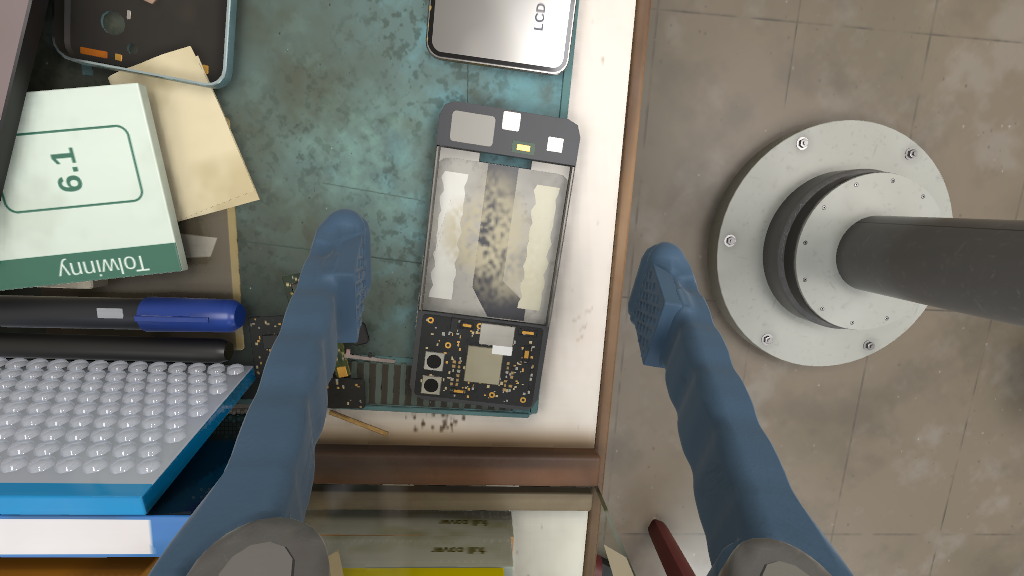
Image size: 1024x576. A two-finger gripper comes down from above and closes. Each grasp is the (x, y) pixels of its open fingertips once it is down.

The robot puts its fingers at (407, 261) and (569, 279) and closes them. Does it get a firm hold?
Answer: Yes

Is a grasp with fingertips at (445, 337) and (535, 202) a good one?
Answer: No

